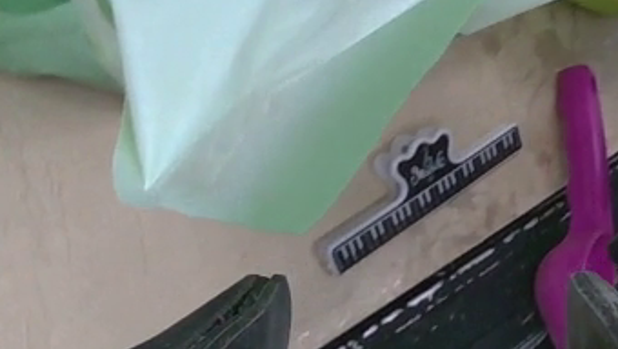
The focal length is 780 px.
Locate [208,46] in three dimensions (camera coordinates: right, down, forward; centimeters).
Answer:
(-2.8, -3.8, 24.0)

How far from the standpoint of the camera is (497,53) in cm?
48.4

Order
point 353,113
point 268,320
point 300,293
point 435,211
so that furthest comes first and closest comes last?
1. point 435,211
2. point 300,293
3. point 353,113
4. point 268,320

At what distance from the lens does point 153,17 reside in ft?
0.78

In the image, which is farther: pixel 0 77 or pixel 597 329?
pixel 0 77

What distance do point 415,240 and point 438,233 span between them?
0.02m

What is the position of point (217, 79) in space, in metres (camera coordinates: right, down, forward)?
(-0.025, -0.027, 0.232)

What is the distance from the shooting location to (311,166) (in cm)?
21.8

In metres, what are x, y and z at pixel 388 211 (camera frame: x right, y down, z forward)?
(0.045, 0.020, 0.433)

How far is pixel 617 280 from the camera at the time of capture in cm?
48.8

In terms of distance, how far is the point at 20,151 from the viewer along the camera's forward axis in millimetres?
384

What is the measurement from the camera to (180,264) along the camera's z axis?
0.40 metres

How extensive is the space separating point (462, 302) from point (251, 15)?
0.26 metres

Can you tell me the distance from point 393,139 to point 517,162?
0.09m

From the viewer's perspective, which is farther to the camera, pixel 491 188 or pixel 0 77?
pixel 491 188

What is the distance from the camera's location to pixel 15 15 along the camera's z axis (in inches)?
13.42

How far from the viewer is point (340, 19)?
0.767 ft

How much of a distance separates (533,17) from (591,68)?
0.185 feet

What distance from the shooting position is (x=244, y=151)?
0.721ft

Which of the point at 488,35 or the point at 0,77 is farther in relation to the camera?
the point at 488,35

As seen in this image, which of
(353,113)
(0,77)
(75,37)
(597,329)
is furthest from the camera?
(0,77)

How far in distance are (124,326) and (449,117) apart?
0.21 metres

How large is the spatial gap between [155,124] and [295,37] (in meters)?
0.05
